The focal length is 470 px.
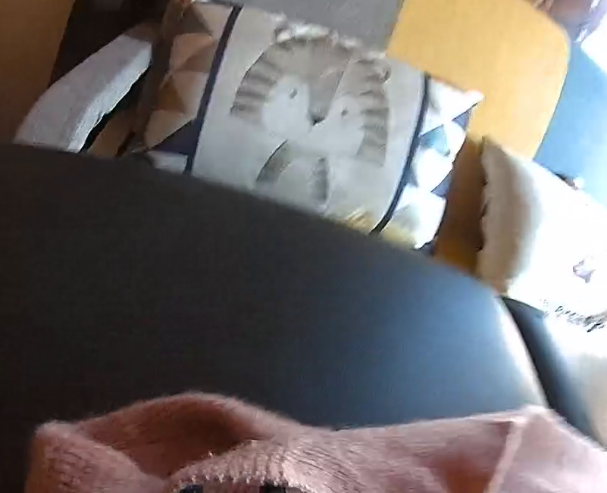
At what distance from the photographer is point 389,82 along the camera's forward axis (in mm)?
715

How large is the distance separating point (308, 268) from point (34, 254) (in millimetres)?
163

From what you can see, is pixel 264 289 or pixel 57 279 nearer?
pixel 57 279

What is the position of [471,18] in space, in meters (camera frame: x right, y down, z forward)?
(0.329, -0.453, 0.777)

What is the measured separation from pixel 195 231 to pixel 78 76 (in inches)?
12.80

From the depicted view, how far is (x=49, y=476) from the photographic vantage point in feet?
0.37

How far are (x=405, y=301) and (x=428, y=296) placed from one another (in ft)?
0.10

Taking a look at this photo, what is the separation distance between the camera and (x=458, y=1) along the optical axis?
0.77 m

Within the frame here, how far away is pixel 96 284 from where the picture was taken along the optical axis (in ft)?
0.72

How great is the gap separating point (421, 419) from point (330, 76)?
0.58 meters

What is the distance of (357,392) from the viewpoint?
0.752 ft

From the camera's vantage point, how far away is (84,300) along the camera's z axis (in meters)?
0.21

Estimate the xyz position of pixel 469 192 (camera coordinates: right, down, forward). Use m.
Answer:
(0.316, -0.116, 0.853)

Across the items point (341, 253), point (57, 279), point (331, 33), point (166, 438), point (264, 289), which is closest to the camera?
point (166, 438)

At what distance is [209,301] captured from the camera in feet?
0.78

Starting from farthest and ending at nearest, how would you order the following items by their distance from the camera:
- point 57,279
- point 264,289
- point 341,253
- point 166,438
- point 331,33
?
point 331,33, point 341,253, point 264,289, point 57,279, point 166,438

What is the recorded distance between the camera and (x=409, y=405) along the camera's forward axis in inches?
9.37

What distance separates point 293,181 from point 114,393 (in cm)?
56.5

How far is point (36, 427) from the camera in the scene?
0.15 metres

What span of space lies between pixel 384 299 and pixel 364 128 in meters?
0.47

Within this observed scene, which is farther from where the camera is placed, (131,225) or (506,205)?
(506,205)

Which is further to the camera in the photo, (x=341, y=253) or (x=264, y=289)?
(x=341, y=253)

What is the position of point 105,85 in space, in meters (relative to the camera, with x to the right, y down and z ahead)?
(-0.208, -0.192, 0.470)
